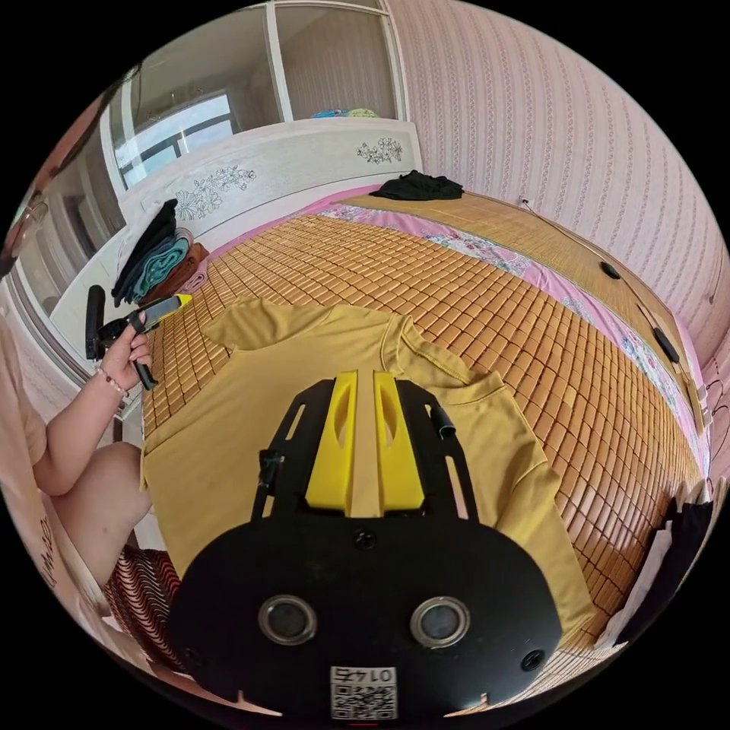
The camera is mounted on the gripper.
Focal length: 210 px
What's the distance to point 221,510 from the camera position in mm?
200

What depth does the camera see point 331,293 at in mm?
412

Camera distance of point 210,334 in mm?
386

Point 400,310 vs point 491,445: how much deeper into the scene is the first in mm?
141

